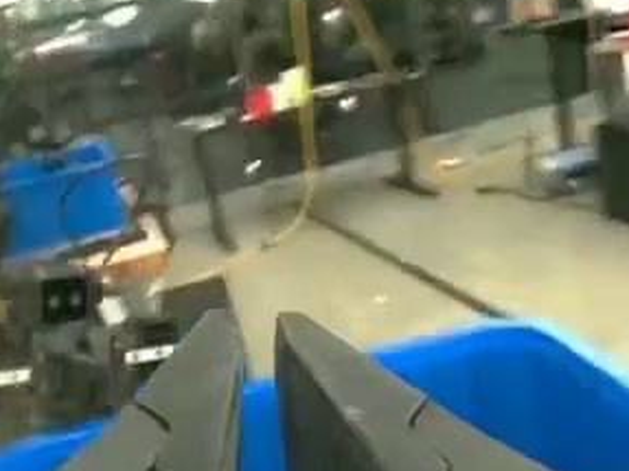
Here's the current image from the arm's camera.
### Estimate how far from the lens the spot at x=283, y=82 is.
4.52 metres

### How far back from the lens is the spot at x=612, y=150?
3.66 metres

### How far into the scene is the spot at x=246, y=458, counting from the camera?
0.52 metres

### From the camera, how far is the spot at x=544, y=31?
4.18 metres

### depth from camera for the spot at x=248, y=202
5.35 metres

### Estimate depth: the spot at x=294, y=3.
4.85 metres

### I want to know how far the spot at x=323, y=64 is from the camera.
4.97 metres

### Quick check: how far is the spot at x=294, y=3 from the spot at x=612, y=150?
2.27 metres

